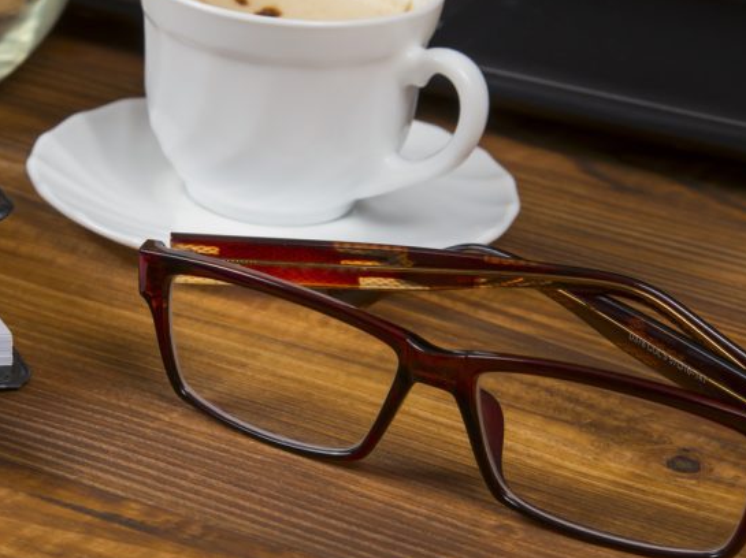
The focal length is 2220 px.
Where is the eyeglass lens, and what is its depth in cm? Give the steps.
Location: (615, 461)
Opposite edges: (479, 415), (745, 506)
Size in pixels = sqrt((745 - 479)**2 + (506 - 415)**2) = 281 px
True size ~ 6.0 cm
Depth = focal length * true size / size in pixels = 2220 * 6.0 / 281 = 47.4 cm
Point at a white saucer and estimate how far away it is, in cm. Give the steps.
Location: (160, 205)
Opposite edges: (26, 166), (515, 219)
Size in pixels = sqrt((515 - 26)**2 + (219 - 166)**2) = 492 px
True size ~ 12.1 cm
Depth = focal length * true size / size in pixels = 2220 * 12.1 / 492 = 54.6 cm
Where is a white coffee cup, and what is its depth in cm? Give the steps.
Location: (296, 74)
Opposite edges: (148, 30), (482, 127)
Size in pixels = sqrt((482 - 148)**2 + (127 - 30)**2) = 348 px
True size ~ 8.3 cm
Depth = focal length * true size / size in pixels = 2220 * 8.3 / 348 = 52.9 cm
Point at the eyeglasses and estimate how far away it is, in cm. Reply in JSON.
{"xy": [505, 405], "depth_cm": 48.3}
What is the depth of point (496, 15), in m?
0.612
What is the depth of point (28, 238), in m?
0.538
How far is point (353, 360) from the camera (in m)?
0.498
